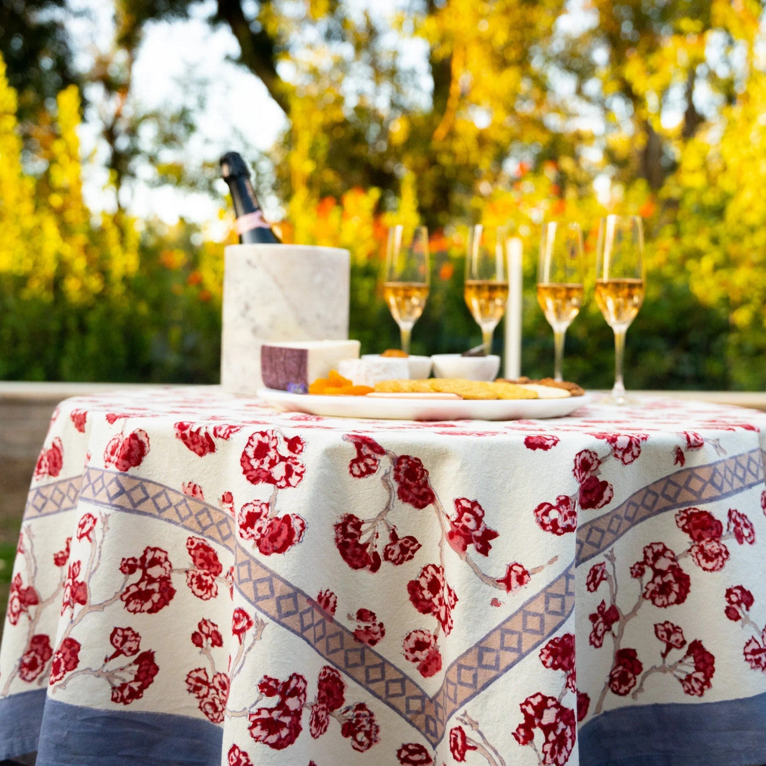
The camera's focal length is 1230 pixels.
Estimate the distance between the camera and the champagne bottle.
=> 1.56 meters
Is the white marble cylinder set back farther from the camera than the white serving platter? Return a boolean.
=> true
Let me know the depth of the purple-rind cheese at (303, 361).
=> 1.28 meters
Estimate the camera's range to the white taper candle.
=> 1.53 meters
The champagne flute at (619, 282) from the white serving platter at (421, 407), distance?
=> 0.34 meters
